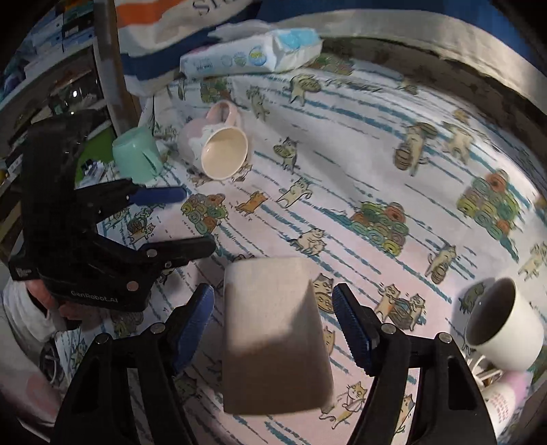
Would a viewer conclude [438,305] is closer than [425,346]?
No

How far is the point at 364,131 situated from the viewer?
17.7cm

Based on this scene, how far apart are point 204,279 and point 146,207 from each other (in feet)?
0.54

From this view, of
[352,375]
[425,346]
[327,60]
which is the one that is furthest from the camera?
[327,60]

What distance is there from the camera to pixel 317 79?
0.18 metres

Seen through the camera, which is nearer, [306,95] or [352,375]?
[352,375]

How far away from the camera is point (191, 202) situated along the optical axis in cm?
27.7

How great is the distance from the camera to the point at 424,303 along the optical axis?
17.4cm

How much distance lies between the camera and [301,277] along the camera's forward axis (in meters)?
0.12

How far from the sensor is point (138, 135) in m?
0.29

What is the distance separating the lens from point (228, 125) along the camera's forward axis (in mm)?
270

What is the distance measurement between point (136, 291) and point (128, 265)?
0.02 m

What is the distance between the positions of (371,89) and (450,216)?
0.494 ft

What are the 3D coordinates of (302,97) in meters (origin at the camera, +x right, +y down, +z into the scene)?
(0.031, -0.146, 0.196)

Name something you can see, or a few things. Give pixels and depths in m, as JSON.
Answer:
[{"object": "cat-print cloth", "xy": [342, 170], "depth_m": 0.224}, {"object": "beige cup", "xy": [274, 335], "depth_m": 0.100}]

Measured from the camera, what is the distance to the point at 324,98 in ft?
0.60

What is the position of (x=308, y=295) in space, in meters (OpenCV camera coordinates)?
(0.020, 0.038, 0.118)

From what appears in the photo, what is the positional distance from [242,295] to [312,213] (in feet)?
0.56
